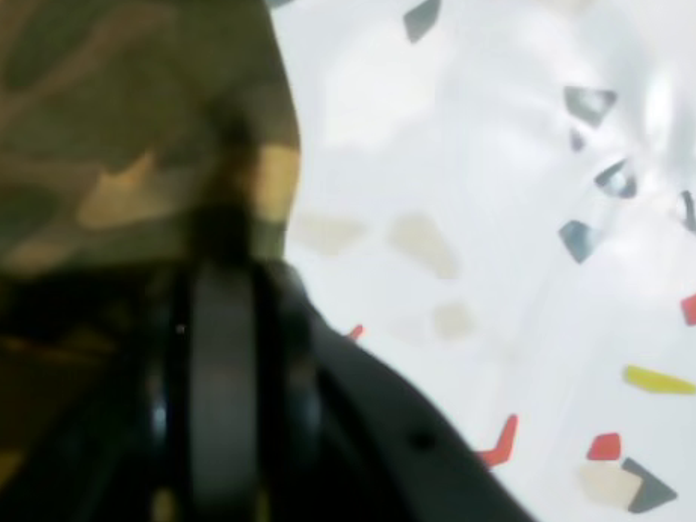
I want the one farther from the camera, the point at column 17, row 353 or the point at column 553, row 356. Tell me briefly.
The point at column 553, row 356 is the more distant one.
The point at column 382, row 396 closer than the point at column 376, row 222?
yes
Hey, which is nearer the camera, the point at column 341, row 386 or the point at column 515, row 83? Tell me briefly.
The point at column 341, row 386 is the nearer one.
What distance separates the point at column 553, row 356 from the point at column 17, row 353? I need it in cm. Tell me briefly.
That's roughly 9.0 centimetres.
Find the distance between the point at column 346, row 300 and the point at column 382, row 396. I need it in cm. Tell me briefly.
Best guess: 5.2 centimetres.
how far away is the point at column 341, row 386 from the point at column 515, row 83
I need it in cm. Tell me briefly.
Around 7.2 centimetres.
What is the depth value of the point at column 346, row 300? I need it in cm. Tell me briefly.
13.8 centimetres or so.
